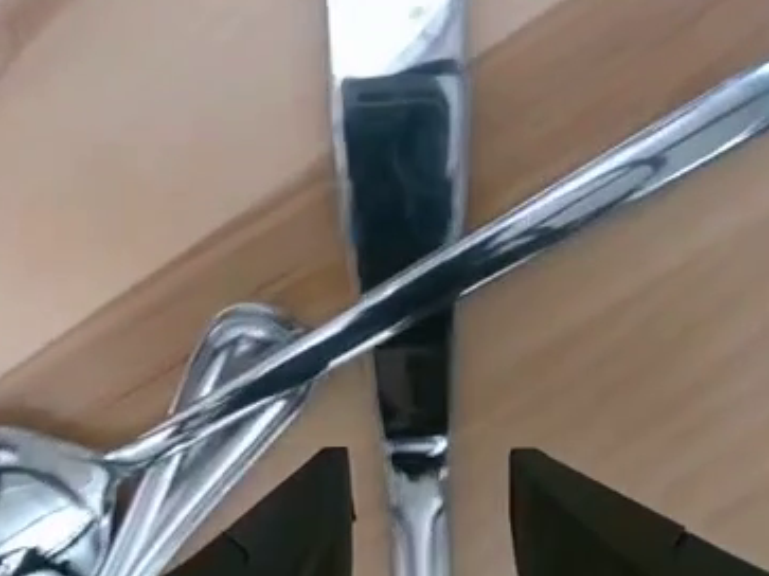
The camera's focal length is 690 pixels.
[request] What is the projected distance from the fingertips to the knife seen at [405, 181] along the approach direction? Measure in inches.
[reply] 0.5 inches
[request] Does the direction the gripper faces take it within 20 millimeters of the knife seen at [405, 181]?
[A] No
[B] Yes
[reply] A
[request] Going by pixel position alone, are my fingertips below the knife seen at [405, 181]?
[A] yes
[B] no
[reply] A
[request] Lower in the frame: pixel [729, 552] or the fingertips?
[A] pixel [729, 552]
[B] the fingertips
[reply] A
